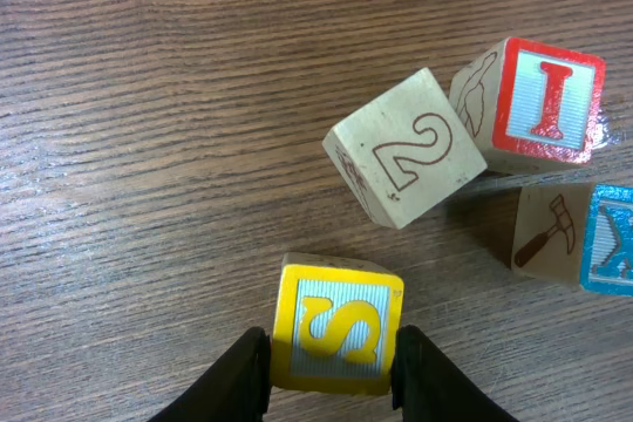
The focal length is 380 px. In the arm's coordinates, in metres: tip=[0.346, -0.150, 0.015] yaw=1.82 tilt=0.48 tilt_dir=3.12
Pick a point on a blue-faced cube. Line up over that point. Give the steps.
Blue-faced cube: pixel (597, 230)
Spot straight below the gripper: (333, 346)
Error right in the picture ≈ 0.070 m
Error up in the picture ≈ 0.030 m
Picture right, in the arm's axes = (cos(yaw), sin(yaw)) = (cos(1.82), sin(1.82)) = (-0.247, 0.969)
Picture up, in the arm's axes = (-sin(yaw), cos(yaw)) = (-0.969, -0.247)
Move = error right × picture right + error up × picture up = 0.070 × (-0.247, 0.969) + 0.030 × (-0.969, -0.247) = (-0.046, 0.060) m
New position = tip + move = (0.346, -0.150) + (-0.046, 0.060) = (0.300, -0.090) m
Length of the move = √((-0.046)² + 0.060²) = 0.076 m
Lined up before moving (within 0.02 m)? 0.076 ≥ 0.02, so no
